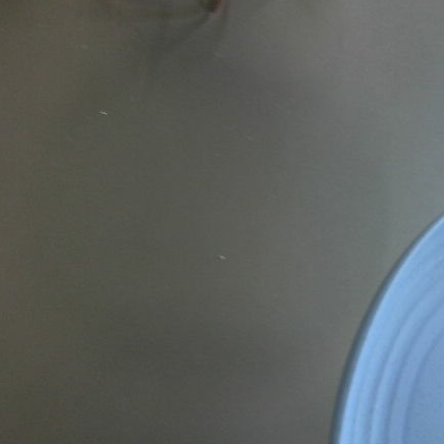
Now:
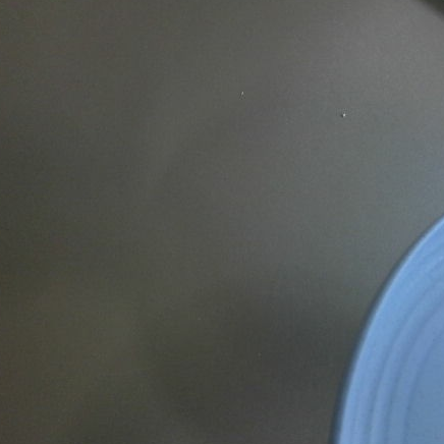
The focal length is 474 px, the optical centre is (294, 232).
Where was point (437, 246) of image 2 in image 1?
moved
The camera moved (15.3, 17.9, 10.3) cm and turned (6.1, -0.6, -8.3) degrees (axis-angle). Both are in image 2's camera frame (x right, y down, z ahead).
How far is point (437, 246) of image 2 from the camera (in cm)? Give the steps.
Match in image 1: it moved, so can't triangulate
Depth by eye ≈ 18.7 cm
